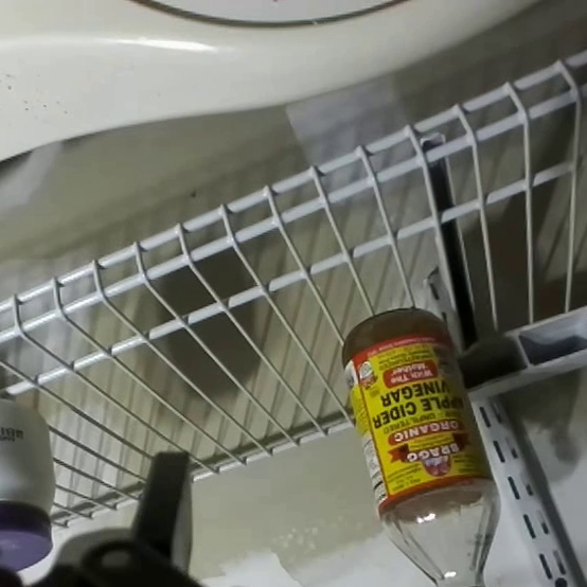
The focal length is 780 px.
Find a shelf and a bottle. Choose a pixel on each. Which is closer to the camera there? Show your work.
Shelf: at (183, 254), depth ~ 40.2 cm
Bottle: at (422, 424), depth ~ 44.9 cm
Comparison: 40.2 < 44.9
Answer: shelf
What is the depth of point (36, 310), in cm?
43.2
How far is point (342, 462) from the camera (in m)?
0.670
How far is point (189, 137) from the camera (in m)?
0.856
